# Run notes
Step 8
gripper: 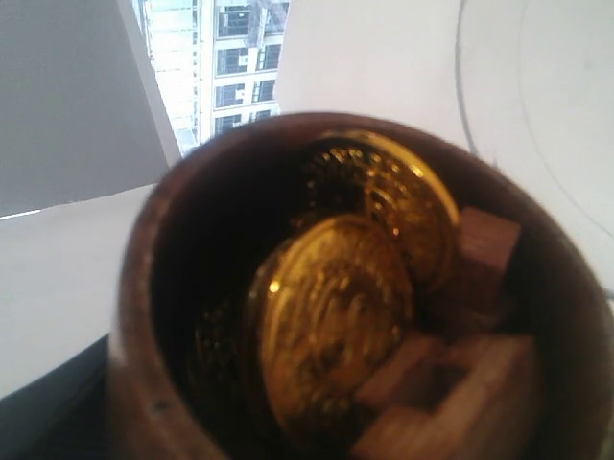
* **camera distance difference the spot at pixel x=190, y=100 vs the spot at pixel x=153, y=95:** 1950 mm
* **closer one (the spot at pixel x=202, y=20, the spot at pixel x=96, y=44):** the spot at pixel x=96, y=44
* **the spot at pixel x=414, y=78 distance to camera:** 354 mm
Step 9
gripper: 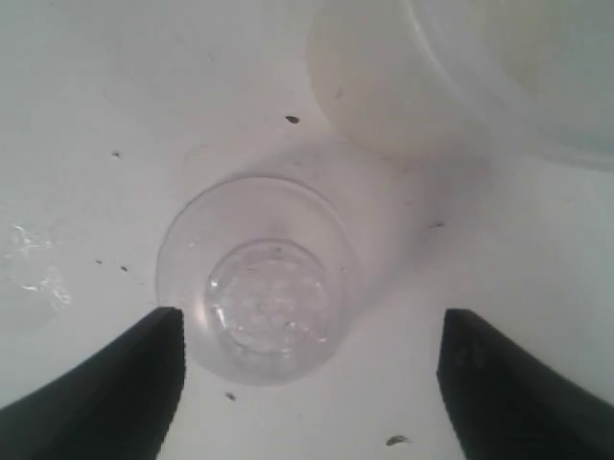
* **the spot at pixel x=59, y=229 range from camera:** 213 mm
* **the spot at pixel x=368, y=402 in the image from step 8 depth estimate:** 74 mm
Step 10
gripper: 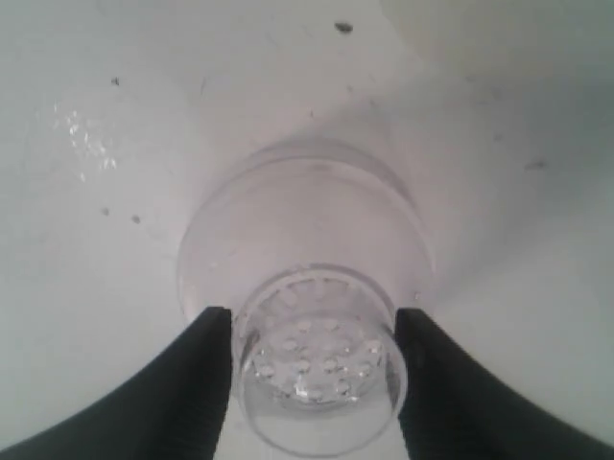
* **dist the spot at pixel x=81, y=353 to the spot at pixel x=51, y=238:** 50 mm
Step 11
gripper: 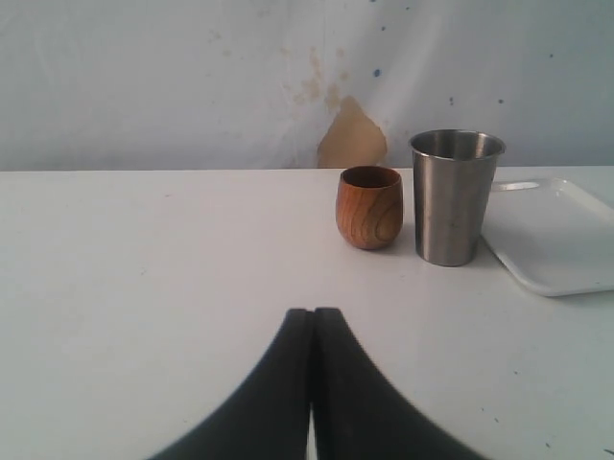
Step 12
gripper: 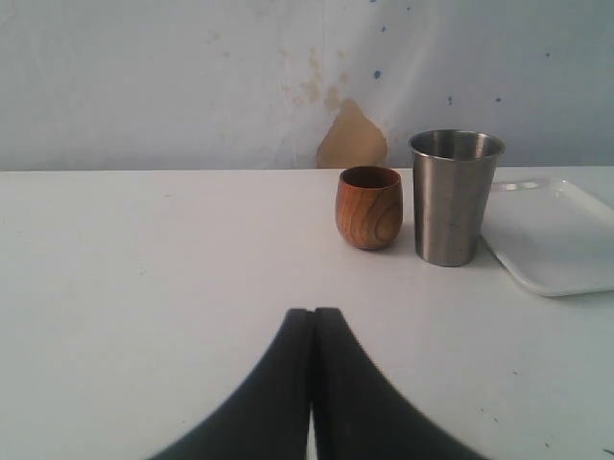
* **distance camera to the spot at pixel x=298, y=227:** 562 mm
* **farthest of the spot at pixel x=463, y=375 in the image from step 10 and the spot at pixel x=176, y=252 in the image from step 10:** the spot at pixel x=176, y=252 in the image from step 10
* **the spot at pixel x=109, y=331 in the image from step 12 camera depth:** 405 mm
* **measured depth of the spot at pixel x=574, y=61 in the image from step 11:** 676 mm
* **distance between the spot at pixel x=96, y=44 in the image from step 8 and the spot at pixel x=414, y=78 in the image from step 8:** 1020 mm
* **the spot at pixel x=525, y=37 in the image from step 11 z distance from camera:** 662 mm
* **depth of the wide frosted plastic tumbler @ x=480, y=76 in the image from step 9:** 231 mm
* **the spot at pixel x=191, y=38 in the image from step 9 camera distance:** 216 mm
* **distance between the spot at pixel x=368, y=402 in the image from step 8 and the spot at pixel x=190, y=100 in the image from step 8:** 3149 mm
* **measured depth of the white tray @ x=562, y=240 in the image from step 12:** 509 mm
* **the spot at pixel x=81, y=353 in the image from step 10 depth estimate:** 194 mm
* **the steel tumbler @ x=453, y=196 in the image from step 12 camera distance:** 433 mm
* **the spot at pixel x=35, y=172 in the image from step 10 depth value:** 174 mm
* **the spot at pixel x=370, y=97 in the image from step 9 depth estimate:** 226 mm
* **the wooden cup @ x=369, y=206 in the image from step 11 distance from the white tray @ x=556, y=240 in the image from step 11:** 209 mm
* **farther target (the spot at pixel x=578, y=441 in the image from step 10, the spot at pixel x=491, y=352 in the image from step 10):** the spot at pixel x=491, y=352 in the image from step 10
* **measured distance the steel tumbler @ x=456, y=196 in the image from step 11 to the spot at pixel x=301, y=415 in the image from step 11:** 386 mm
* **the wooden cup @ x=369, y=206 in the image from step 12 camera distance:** 474 mm
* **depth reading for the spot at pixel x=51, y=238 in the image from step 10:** 181 mm
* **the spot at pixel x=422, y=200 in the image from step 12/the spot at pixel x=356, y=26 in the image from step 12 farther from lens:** the spot at pixel x=356, y=26 in the image from step 12
